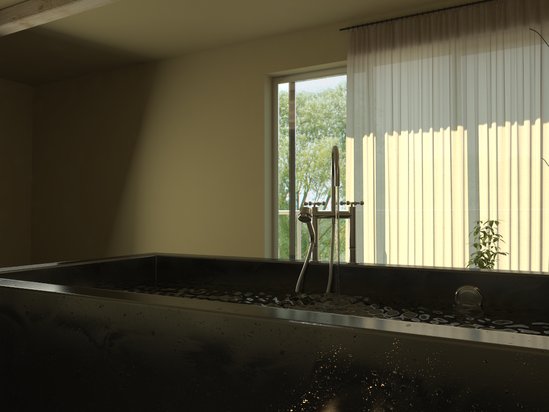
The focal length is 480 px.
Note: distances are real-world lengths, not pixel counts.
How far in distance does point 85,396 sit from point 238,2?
11.2 ft

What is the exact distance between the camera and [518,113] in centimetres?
352

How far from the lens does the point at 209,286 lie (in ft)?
6.75

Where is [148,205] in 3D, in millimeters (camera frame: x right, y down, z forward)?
(-1413, 72, 5319)

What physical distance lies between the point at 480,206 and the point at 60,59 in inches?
180

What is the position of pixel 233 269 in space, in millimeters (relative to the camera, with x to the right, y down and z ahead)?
(-182, 314, 2108)

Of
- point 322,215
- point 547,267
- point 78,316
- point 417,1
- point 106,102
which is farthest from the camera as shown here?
point 106,102

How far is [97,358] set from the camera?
1125 mm

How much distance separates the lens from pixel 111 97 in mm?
5647

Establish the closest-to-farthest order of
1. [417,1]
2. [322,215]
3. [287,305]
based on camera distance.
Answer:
[287,305] < [322,215] < [417,1]

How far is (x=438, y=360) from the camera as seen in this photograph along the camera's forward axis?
2.48ft

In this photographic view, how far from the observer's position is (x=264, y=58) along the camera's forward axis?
15.2ft

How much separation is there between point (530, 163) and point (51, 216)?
545 cm

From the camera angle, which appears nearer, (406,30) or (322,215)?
(322,215)

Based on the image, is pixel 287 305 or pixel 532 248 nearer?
pixel 287 305

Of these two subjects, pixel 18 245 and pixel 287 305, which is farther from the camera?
pixel 18 245

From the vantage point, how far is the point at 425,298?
1707 mm

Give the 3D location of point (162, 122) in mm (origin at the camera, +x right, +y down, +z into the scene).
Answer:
(-1234, -841, 5249)

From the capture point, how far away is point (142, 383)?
106 centimetres

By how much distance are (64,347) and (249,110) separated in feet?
12.3

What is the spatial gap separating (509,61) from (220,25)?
243 cm

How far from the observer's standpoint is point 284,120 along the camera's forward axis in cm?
471

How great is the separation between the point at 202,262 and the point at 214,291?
0.30m
